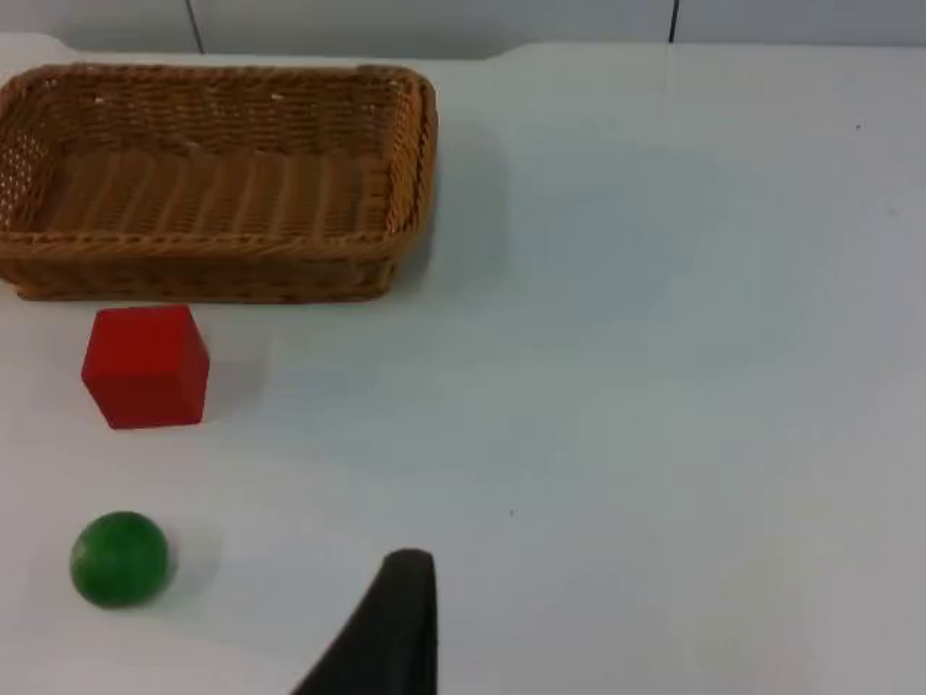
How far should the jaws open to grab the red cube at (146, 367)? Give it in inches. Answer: roughly 2.7 inches
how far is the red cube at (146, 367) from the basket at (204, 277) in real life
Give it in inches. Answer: roughly 3.4 inches
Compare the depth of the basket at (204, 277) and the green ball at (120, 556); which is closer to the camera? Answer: the green ball
